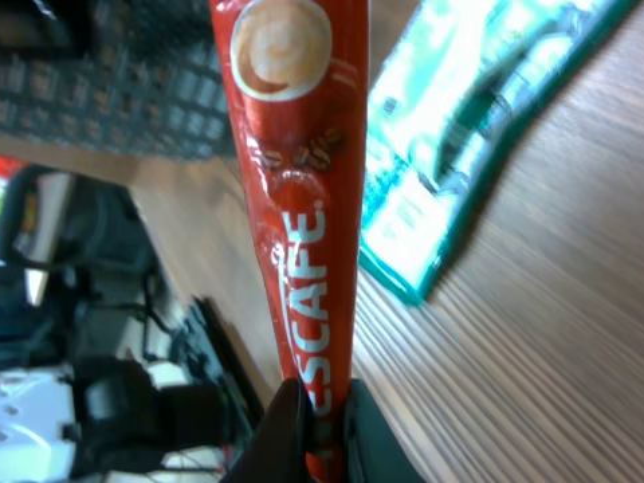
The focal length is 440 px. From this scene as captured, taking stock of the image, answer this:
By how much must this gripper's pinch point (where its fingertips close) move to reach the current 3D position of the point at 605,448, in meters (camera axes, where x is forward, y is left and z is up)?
(0.117, -0.140, -0.068)

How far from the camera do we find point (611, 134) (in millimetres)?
227

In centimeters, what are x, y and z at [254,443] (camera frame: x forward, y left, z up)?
(6.5, 1.0, -3.0)

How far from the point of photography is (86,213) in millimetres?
1884

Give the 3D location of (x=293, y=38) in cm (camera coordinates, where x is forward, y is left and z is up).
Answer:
(6.5, 0.4, 3.0)

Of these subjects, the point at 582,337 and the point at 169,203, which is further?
the point at 169,203

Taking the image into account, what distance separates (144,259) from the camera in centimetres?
203.5

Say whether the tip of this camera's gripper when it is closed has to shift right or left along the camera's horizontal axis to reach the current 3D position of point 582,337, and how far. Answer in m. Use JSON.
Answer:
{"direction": "right", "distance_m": 0.137}

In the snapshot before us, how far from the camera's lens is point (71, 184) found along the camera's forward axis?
180.1cm

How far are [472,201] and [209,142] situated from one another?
30.8 centimetres

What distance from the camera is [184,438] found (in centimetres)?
38.1

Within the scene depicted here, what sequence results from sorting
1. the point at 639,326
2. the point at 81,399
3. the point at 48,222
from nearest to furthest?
the point at 639,326, the point at 81,399, the point at 48,222

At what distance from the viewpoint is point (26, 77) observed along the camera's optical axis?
0.338 m

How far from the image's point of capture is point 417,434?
0.294 metres

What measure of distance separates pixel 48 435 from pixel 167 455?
0.100 metres

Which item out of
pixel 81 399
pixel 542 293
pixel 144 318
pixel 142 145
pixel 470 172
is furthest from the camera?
pixel 144 318

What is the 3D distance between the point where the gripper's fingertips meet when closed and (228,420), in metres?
0.354

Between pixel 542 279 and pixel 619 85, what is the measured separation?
0.364 ft

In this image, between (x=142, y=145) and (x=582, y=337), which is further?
(x=142, y=145)

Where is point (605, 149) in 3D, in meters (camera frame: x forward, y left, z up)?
(0.228, -0.151, 0.049)

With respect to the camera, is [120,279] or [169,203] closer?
[169,203]

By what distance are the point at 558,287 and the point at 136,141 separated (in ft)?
1.286

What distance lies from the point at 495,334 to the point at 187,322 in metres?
0.374

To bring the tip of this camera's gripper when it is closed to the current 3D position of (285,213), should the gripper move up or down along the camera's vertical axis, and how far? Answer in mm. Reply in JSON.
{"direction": "up", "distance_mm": 39}

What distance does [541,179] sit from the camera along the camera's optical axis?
0.252m

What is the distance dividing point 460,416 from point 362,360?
89mm

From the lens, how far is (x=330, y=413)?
86 millimetres
